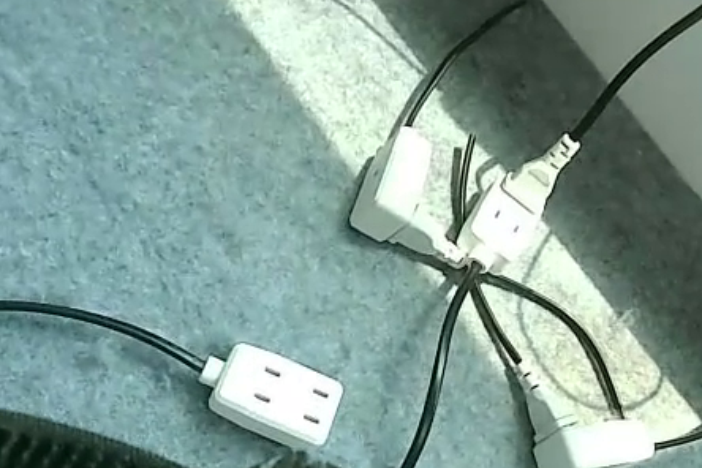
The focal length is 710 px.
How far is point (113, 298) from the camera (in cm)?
26.9
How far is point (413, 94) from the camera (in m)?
0.327
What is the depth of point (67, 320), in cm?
26.2
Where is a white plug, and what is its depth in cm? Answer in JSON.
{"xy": [264, 392], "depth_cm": 26.2}
